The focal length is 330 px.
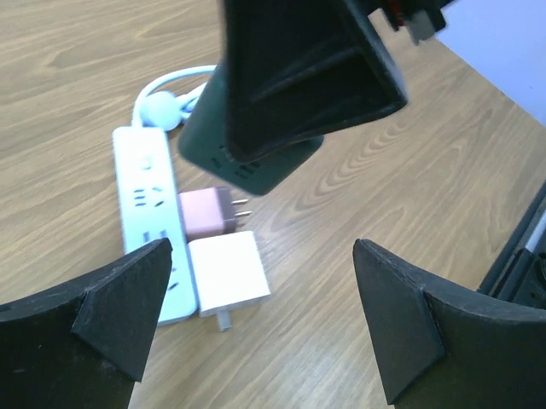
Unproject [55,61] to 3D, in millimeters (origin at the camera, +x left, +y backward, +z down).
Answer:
(231, -346, -155)

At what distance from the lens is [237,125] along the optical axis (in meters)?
0.131

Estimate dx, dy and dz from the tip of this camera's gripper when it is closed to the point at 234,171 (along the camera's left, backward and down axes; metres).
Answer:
(0.014, -0.015, -0.035)

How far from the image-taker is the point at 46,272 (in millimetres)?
252

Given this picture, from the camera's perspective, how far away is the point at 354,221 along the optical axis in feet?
1.142

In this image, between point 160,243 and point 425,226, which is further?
point 425,226

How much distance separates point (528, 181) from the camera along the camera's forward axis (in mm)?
453

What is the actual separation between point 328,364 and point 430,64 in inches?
19.13

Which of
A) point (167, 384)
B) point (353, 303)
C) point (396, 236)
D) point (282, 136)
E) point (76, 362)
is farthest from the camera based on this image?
point (396, 236)

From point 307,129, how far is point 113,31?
376 mm

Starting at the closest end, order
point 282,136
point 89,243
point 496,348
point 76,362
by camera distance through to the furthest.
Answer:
1. point 496,348
2. point 76,362
3. point 282,136
4. point 89,243

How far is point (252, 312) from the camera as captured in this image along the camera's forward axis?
279mm

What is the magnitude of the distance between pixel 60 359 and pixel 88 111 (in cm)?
31.7

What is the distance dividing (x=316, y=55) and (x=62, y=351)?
103mm

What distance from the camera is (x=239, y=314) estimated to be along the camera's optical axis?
0.902ft

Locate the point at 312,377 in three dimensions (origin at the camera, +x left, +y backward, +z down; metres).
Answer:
(-0.030, -0.266, 0.135)

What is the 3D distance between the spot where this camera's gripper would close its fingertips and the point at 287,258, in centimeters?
16.3

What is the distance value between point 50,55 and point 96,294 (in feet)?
1.215

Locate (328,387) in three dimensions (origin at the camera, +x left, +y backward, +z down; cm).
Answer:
(-4.2, -26.6, 14.3)

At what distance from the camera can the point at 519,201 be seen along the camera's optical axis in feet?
1.408

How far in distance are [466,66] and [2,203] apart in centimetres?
65.6

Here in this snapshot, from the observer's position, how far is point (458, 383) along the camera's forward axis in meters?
0.069

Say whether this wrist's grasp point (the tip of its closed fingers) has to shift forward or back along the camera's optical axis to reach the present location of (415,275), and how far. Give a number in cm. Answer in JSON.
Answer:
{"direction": "back", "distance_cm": 5.1}

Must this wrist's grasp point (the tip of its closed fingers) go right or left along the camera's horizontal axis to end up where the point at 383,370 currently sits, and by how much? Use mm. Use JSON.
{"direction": "right", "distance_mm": 43}

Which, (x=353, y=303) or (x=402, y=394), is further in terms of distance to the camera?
(x=353, y=303)

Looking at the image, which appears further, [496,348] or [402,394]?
[402,394]

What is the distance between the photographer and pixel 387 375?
4.33 inches
